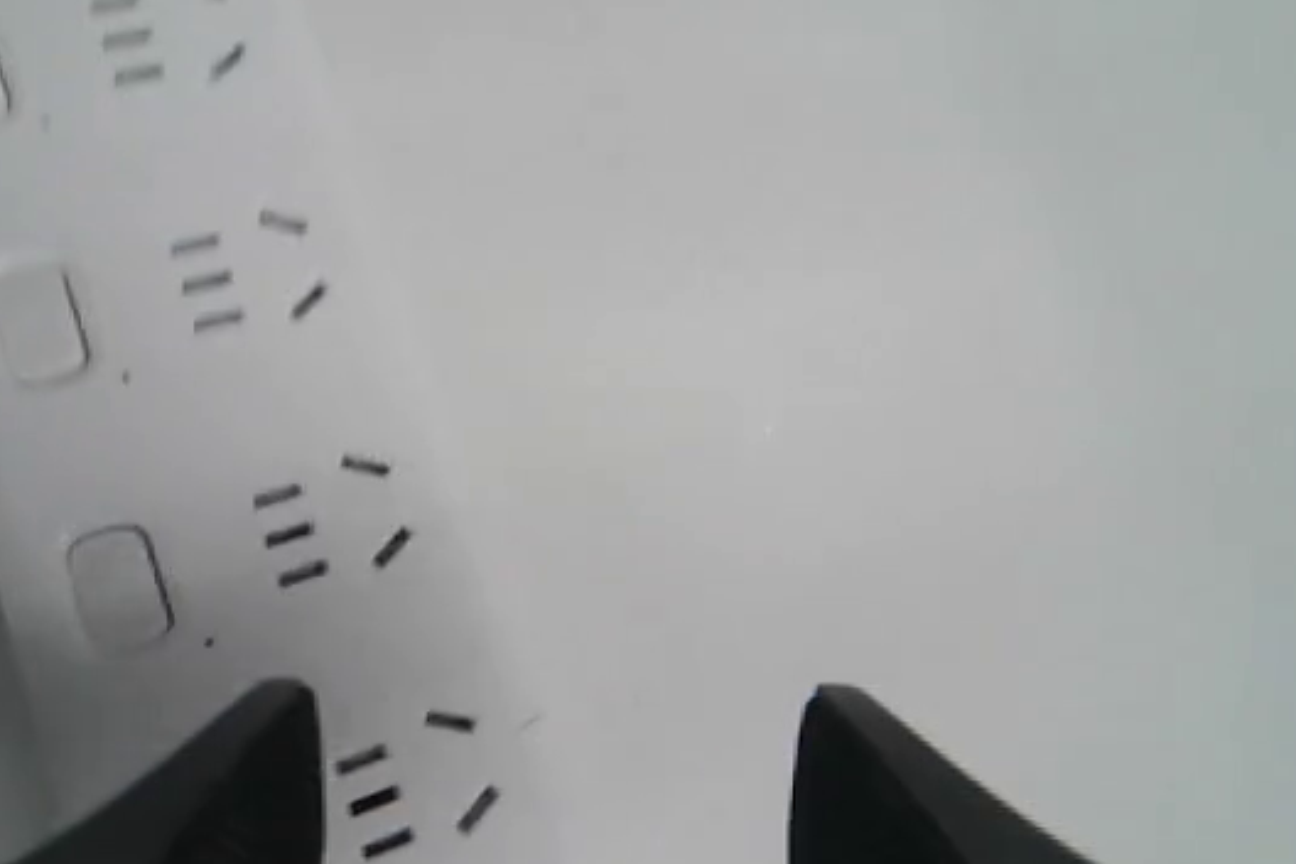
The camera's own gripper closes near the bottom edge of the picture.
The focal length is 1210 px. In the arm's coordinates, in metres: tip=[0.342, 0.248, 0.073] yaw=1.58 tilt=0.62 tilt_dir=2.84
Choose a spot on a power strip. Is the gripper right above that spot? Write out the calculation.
Power strip: at (256, 398)
Where the gripper would land: (447, 809)
Gap right in the picture ≈ -0.032 m
Gap up in the picture ≈ 0.061 m
Picture right, in the arm's axes = (cos(yaw), sin(yaw)) = (cos(1.58), sin(1.58)) = (-0.009, 1.000)
Picture up, in the arm's axes = (-sin(yaw), cos(yaw)) = (-1.000, -0.009)
Move = gap right × picture right + gap up × picture up = -0.032 × (-0.009, 1.000) + 0.061 × (-1.000, -0.009) = (-0.061, -0.033) m
Target = tip + move = (0.342, 0.248) + (-0.061, -0.033) = (0.281, 0.215) m
Distance to move = √((-0.061)² + (-0.033)²) = 0.069 m
Lined up (within 0.02 m)? 0.069 ≥ 0.02, so no
